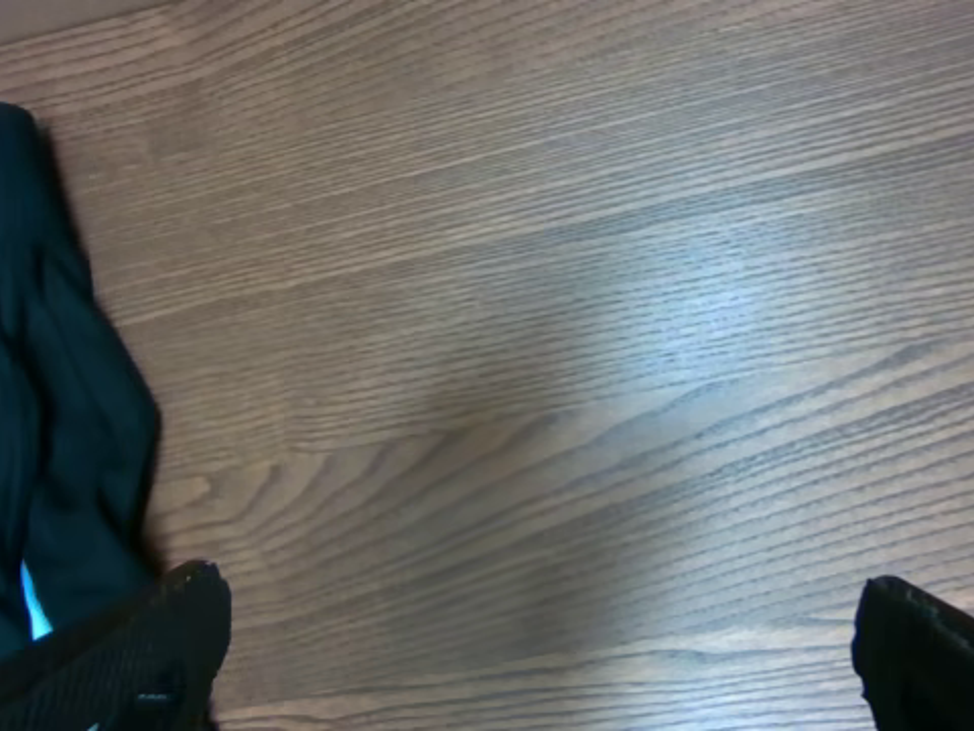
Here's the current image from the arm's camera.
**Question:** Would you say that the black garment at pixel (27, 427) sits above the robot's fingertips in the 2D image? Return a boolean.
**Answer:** True.

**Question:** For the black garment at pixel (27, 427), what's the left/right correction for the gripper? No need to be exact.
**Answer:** Something like 25 cm left.

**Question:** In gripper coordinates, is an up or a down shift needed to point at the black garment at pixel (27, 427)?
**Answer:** Go down.

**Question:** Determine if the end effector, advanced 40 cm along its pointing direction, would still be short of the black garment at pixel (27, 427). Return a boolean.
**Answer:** False

